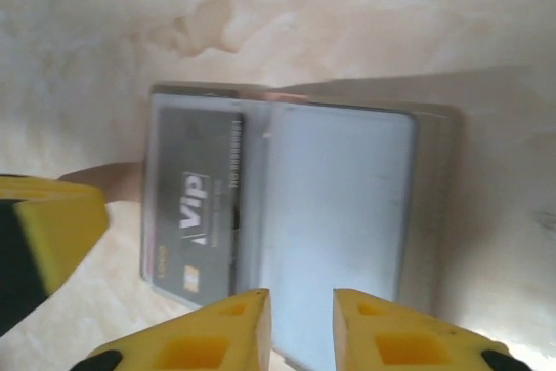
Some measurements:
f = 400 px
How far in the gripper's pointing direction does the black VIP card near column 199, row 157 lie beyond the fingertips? 3.6 inches.
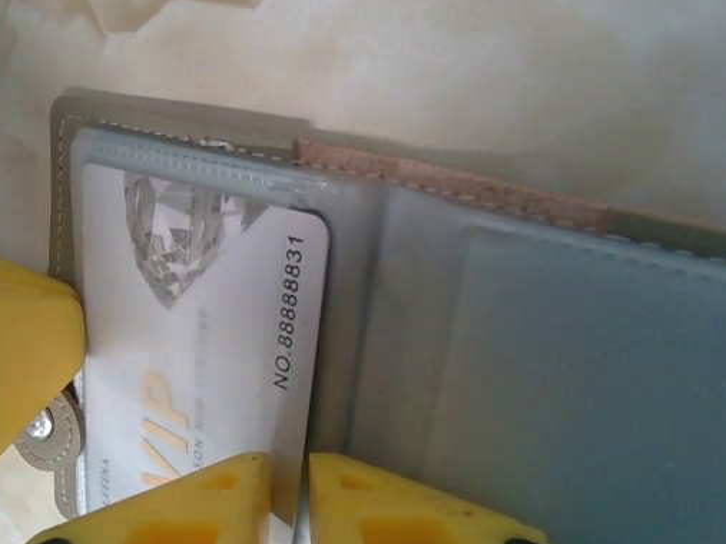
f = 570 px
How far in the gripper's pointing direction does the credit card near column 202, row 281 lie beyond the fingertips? 0.6 inches.
